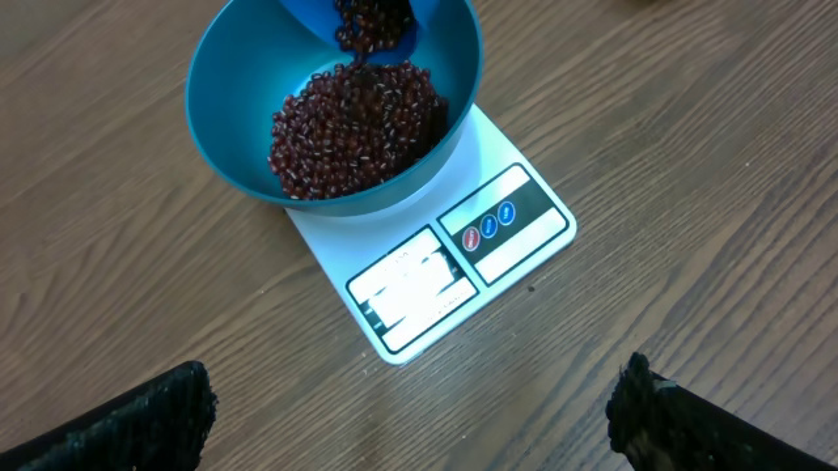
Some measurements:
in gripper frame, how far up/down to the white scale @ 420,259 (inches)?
down: 2.4 inches
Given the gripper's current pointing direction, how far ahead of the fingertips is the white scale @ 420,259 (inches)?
~6.7 inches
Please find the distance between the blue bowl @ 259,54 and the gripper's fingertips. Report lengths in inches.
~10.2 inches
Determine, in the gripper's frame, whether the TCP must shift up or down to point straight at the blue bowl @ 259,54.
up
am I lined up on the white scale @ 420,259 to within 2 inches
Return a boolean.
false
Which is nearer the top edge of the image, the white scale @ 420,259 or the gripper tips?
the white scale @ 420,259
